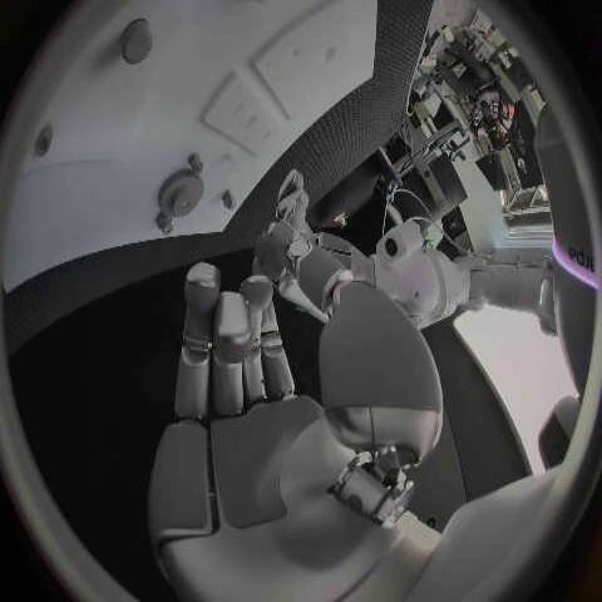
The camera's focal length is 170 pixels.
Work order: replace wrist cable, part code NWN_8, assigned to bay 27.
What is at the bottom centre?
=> It is a grey robotic hand.
Find the real distance, not the image one, between the round knob at pixel (x=182, y=193) and point (x=319, y=116). [cm] Tell me briefly.
=> I get 23 centimetres.
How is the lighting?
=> Dim, with a bright patch at right
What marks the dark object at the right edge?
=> A glowing purple strip and partial lettering
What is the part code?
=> NWN_8
how far away is point (x=355, y=161) from the camera in this shot
[cm] Tell me briefly.
=> It's about 49 centimetres away.
